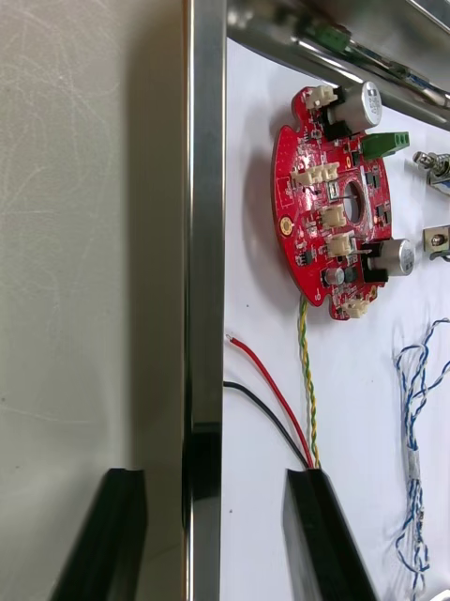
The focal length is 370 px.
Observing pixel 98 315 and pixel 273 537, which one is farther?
pixel 273 537

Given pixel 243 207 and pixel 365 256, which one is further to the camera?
pixel 365 256

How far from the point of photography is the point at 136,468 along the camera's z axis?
0.123 meters

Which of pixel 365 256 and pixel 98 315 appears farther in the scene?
pixel 365 256

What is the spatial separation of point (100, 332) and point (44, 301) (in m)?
0.019

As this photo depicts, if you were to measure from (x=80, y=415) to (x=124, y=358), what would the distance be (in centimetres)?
2.1

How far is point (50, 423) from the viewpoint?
106 mm

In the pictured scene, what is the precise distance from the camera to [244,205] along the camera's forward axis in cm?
14.0

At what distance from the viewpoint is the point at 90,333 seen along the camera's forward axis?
0.111m

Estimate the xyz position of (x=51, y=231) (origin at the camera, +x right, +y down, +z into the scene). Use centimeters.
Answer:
(-4.6, -1.9, 10.3)

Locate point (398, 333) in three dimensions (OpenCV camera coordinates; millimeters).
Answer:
(105, 19, 212)

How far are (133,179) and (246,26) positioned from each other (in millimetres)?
74

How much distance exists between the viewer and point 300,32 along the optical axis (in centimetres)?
14.8

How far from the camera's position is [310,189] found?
0.150m

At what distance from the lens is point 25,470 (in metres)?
0.104

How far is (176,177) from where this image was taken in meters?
0.123

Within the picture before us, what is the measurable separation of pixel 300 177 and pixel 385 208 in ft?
0.209
